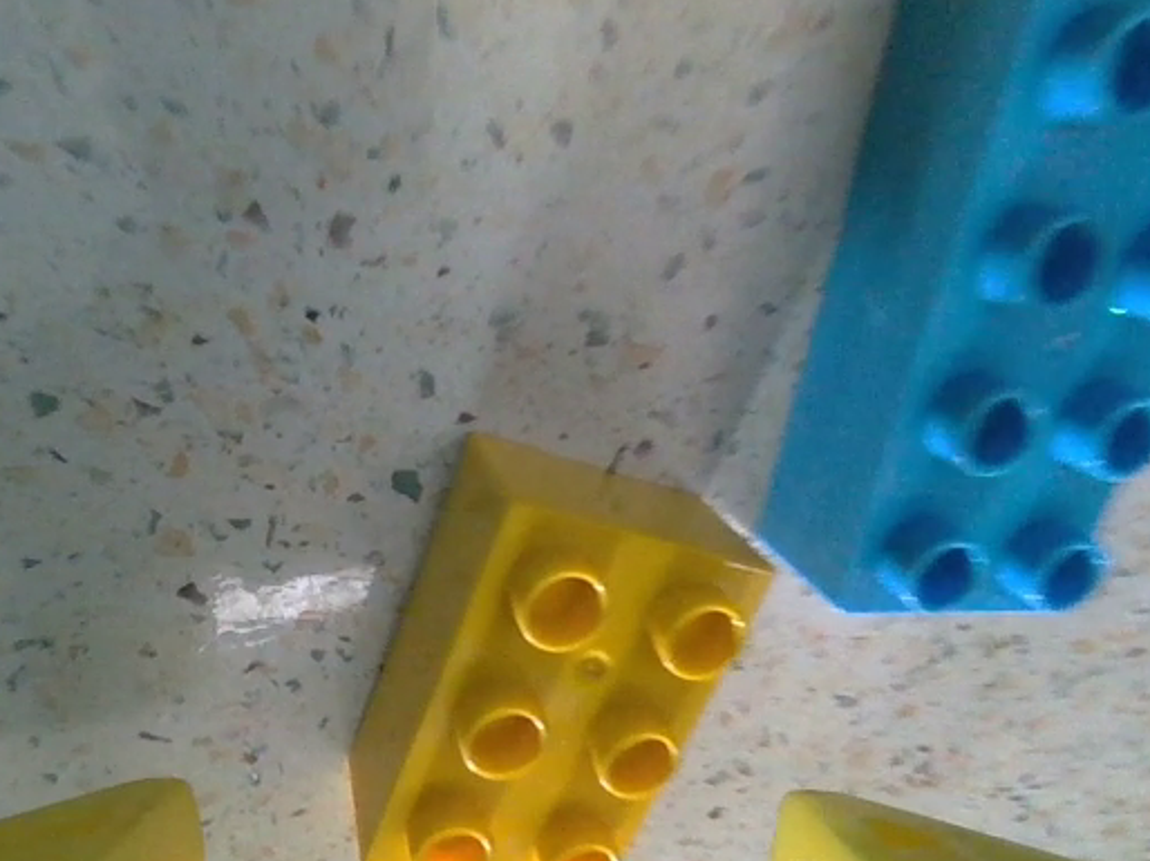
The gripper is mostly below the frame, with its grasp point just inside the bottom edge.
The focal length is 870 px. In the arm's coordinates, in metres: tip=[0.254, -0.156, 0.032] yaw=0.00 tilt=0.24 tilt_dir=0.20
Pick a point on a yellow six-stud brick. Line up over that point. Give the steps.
Yellow six-stud brick: at (562, 727)
Going straight down, the gripper lands at: (475, 805)
Gap right in the picture ≈ 0.010 m
Gap up in the picture ≈ 0.008 m
Picture right, in the arm's axes = (cos(yaw), sin(yaw)) = (cos(0.00), sin(0.00)) = (1.000, 0.000)
Picture up, in the arm's axes = (-sin(yaw), cos(yaw)) = (0.000, 1.000)
Move = gap right · picture right + gap up · picture up = 0.010 · (1.000, 0.000) + 0.008 · (0.000, 1.000) = (0.010, 0.008) m
Goal = tip + move = (0.254, -0.156) + (0.010, 0.008) = (0.264, -0.148) m
Length of the move = √(0.010² + 0.008²) = 0.013 m
Lined up before moving (within 0.02 m)? 0.013 < 0.02, so yes
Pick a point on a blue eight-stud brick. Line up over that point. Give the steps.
Blue eight-stud brick: at (998, 314)
Going straight down, the gripper lands at: (475, 805)
Gap right in the picture ≈ 0.051 m
Gap up in the picture ≈ 0.053 m
Picture right, in the arm's axes = (cos(yaw), sin(yaw)) = (cos(0.00), sin(0.00)) = (1.000, 0.000)
Picture up, in the arm's axes = (-sin(yaw), cos(yaw)) = (0.000, 1.000)
Move = gap right · picture right + gap up · picture up = 0.051 · (1.000, 0.000) + 0.053 · (0.000, 1.000) = (0.051, 0.053) m
Goal = tip + move = (0.254, -0.156) + (0.051, 0.053) = (0.305, -0.103) m
Length of the move = √(0.051² + 0.053²) = 0.074 m
Lined up before moving (within 0.02 m)? 0.074 ≥ 0.02, so no
